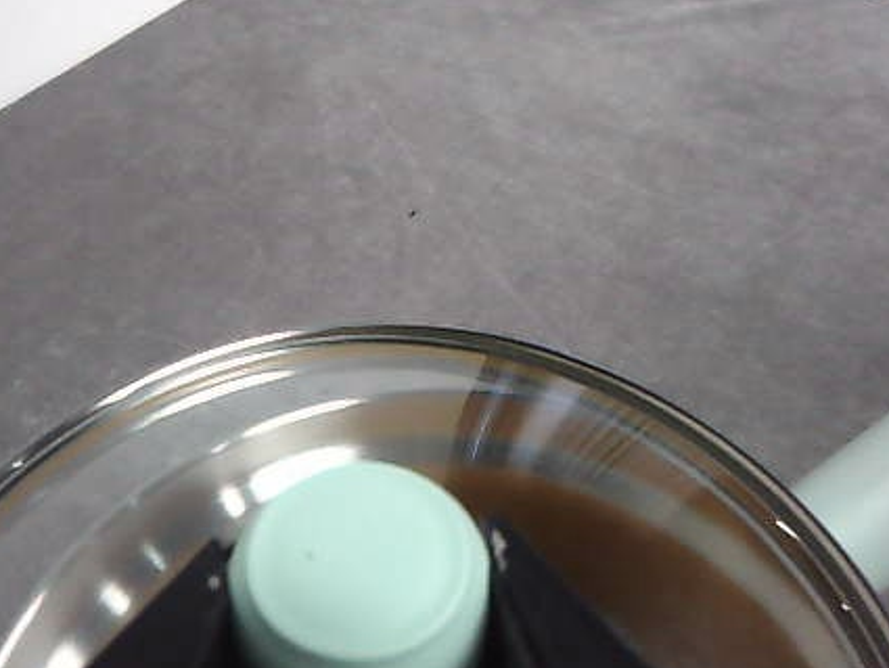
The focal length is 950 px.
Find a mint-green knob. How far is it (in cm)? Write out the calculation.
Position in the image: (360, 568)
Edges: (233, 594), (486, 594)
Span in the image = 486 − 233 = 253 px
Actual span ≈ 2.7 cm
Distance = focal length × actual span / span in the image = 950 × 2.7 / 253 = 10.1 cm
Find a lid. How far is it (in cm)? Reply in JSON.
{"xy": [664, 526], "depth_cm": 16.2}
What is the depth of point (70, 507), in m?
0.171
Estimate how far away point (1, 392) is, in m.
0.419
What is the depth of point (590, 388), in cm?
17.4
